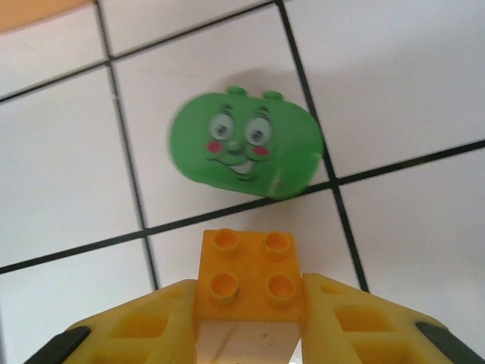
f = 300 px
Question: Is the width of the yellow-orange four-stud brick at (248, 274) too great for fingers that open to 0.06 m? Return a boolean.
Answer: false

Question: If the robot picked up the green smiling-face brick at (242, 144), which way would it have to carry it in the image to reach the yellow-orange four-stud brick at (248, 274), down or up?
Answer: down

